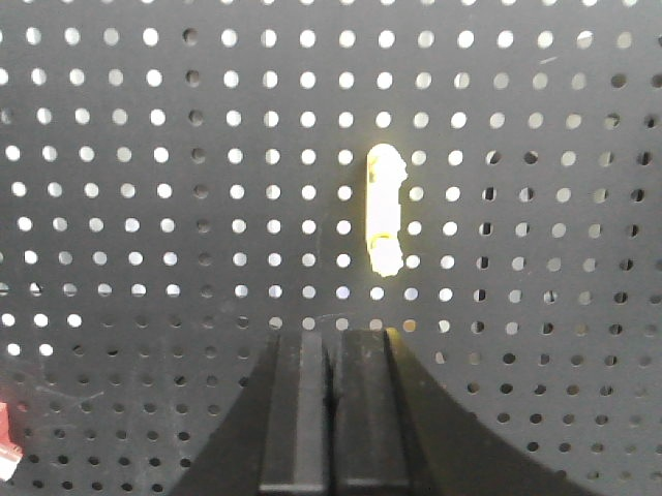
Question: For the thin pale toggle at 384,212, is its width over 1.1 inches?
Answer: No.

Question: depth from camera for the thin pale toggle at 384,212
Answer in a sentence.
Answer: Relative to the camera, the thin pale toggle at 384,212 sits at a depth of 21.4 centimetres.

